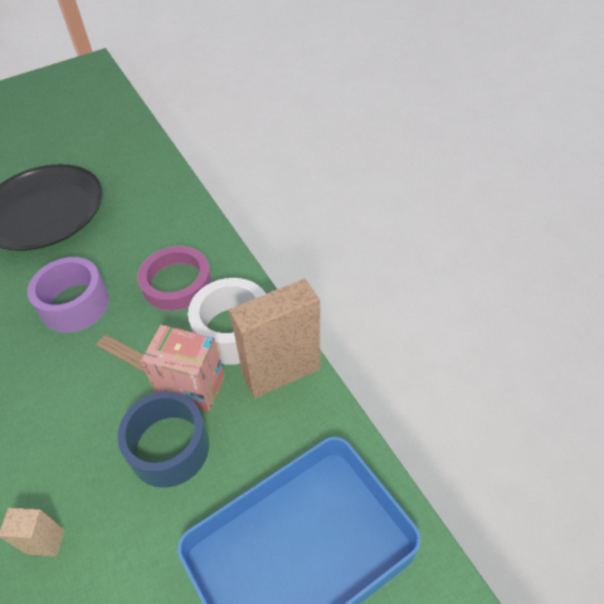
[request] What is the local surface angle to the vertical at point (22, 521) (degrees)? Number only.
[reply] 90
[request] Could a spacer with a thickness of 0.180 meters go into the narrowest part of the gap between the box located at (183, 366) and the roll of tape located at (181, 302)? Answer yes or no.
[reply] No
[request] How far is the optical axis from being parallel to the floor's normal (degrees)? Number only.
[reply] 39
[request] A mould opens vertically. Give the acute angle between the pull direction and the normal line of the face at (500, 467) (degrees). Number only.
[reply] 0
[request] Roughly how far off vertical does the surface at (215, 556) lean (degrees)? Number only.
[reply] 90
